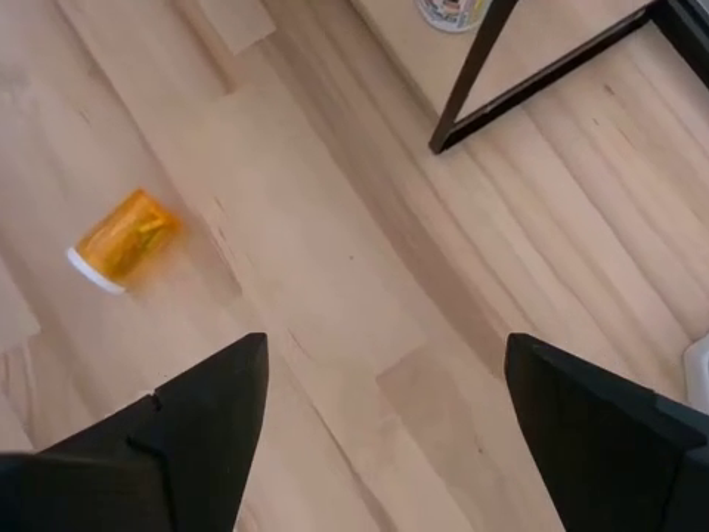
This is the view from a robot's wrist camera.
Q: With col = int(2 * x / width), which index would the small orange bottle at pixel x=136, y=229 get, column 0 or column 1?
A: column 0
Q: In a left-to-right scan of the image, is the white cap at pixel x=77, y=260 met before or after the midpoint?
A: before
